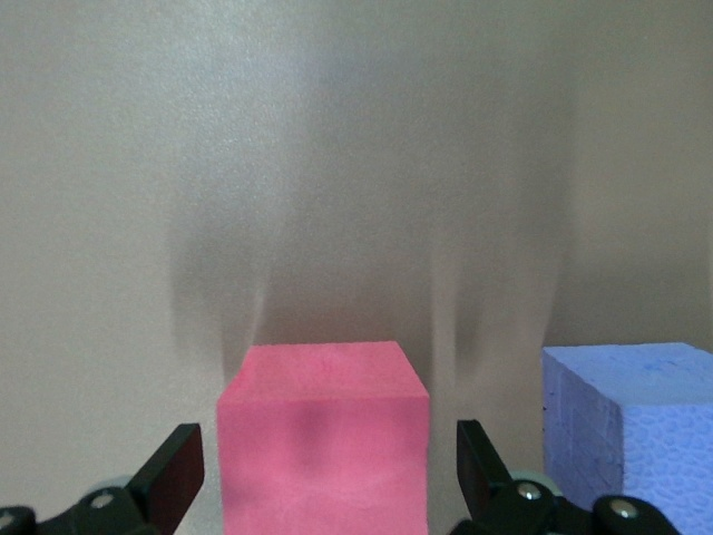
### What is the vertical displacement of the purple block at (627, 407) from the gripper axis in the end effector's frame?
up 1.0 inches

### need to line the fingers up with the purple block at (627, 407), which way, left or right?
right

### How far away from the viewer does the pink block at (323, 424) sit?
4.6 inches

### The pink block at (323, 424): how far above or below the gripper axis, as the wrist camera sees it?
up 0.9 inches

